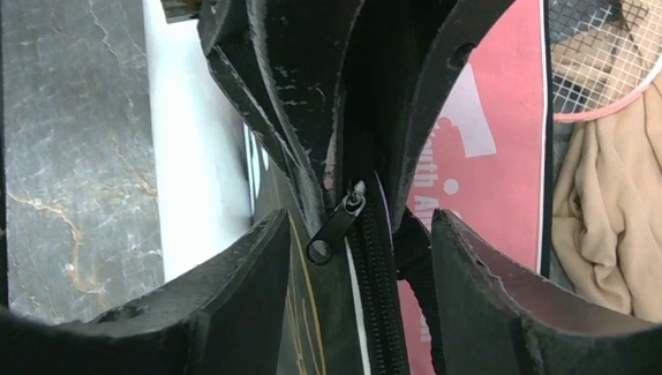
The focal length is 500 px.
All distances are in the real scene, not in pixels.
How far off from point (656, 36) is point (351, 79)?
1.250 ft

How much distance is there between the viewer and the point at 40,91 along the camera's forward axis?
0.415 metres

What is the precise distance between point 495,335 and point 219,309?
4.4cm

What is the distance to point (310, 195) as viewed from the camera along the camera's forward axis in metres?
0.156

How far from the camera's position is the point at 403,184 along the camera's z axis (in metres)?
0.158

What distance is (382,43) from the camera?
0.139m

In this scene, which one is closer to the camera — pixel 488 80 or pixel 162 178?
pixel 162 178

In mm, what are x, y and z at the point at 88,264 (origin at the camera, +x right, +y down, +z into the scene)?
(-182, 58, 392)

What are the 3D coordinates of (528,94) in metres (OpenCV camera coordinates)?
(0.162, -0.076, 0.393)

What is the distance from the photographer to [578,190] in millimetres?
389

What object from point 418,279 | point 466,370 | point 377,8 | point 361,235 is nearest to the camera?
point 466,370

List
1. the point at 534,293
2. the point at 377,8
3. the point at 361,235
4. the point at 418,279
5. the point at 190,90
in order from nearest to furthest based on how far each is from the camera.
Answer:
the point at 534,293
the point at 377,8
the point at 361,235
the point at 418,279
the point at 190,90

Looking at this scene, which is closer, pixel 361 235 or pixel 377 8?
pixel 377 8

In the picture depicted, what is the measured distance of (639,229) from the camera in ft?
1.227

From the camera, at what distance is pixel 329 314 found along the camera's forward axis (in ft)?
0.574

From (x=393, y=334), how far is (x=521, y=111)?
0.956 feet

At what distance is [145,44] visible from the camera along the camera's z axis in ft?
1.295

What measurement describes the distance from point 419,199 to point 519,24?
6.90 inches

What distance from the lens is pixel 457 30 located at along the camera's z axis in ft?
0.380

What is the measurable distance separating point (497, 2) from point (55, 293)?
0.386 metres

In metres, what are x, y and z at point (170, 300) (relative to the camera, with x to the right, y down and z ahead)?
(-0.026, 0.018, 0.085)

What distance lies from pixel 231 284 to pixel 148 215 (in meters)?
0.333

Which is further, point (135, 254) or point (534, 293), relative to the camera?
point (135, 254)
